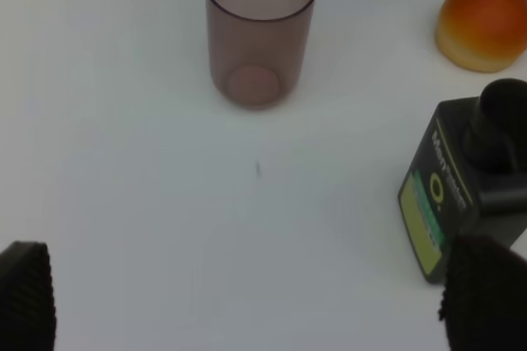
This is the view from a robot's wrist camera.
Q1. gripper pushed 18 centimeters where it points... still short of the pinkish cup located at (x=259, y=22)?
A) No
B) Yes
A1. B

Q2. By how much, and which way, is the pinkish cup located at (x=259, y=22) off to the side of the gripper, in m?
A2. Right by 0.014 meters

